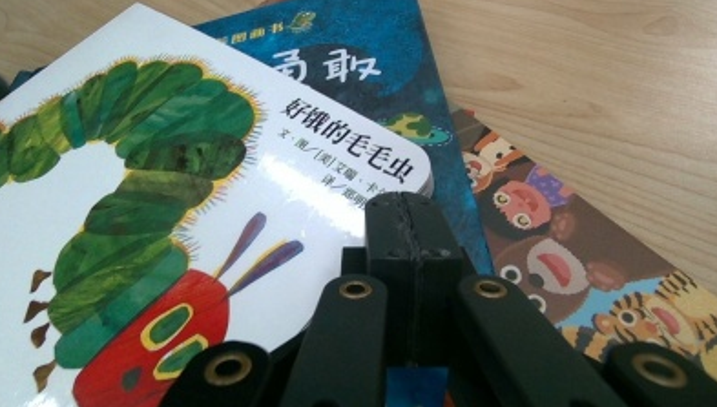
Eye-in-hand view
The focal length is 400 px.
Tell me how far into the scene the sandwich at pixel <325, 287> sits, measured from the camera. Not in this picture.
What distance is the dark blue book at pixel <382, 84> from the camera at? Around 14.9cm.
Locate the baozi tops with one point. Not in the image.
